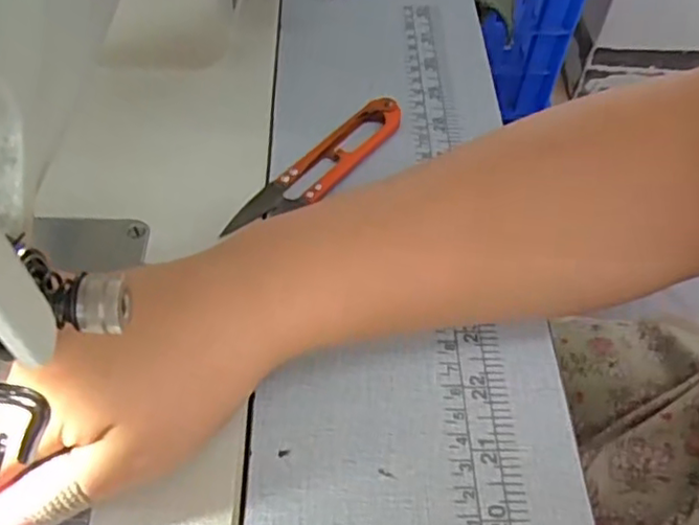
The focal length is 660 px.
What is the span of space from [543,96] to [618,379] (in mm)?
513

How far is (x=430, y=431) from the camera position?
0.841 feet

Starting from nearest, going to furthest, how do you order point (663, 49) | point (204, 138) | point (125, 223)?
point (125, 223) < point (204, 138) < point (663, 49)

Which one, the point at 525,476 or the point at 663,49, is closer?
the point at 525,476

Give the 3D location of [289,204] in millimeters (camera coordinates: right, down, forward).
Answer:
(-29, -28, 314)

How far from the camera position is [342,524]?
0.23 meters

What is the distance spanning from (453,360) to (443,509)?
0.198 ft

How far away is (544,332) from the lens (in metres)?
0.28

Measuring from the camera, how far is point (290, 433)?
9.94 inches

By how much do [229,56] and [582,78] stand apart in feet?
4.19

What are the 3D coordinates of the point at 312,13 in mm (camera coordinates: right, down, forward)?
(-23, -156, 405)

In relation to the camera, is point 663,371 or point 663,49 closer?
point 663,371

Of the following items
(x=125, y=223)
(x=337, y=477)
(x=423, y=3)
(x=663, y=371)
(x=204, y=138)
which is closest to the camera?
(x=337, y=477)

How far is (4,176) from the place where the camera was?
0.14 m

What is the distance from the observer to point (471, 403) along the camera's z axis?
0.26 metres

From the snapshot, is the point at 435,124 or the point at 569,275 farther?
the point at 435,124

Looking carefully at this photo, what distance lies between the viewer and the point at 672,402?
1.400ft

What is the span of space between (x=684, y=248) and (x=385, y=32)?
0.23 meters

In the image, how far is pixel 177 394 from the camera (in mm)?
214

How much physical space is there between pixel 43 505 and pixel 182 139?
0.19 metres

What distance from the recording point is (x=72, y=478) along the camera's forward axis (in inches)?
8.38

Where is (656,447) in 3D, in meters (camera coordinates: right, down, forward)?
(0.191, 0.115, 0.416)

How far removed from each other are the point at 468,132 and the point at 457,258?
135 mm
